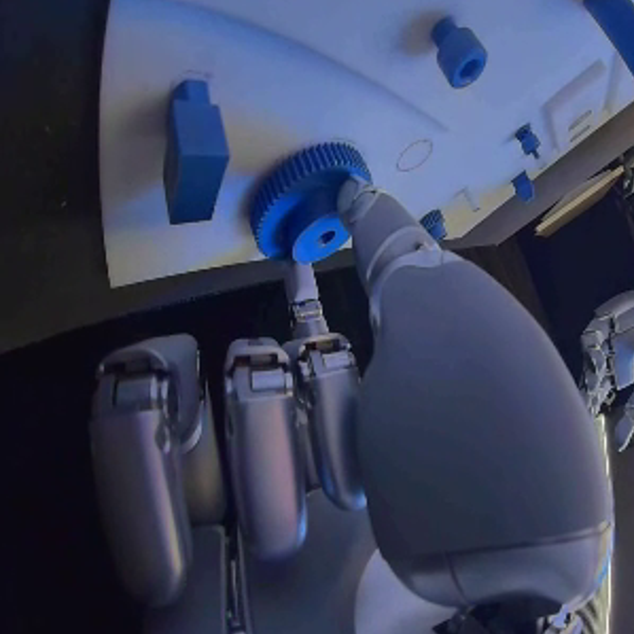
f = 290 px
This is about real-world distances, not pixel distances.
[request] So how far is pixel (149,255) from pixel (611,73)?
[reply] A straight line from pixel (149,255) to pixel (611,73) would be 30.8 cm long.
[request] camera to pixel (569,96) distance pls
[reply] Along the camera's viewing axis, pixel (569,96) is 11.8 cm out.
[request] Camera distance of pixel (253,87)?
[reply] From the lens, pixel (253,87) is about 7.7 cm away.
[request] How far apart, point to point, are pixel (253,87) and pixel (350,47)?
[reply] The actual distance between pixel (253,87) and pixel (350,47) is close to 3.0 cm.
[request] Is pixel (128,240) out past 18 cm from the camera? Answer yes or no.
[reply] no
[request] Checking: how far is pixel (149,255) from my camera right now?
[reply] Pixel (149,255) lies at roughly 12.2 cm from the camera.
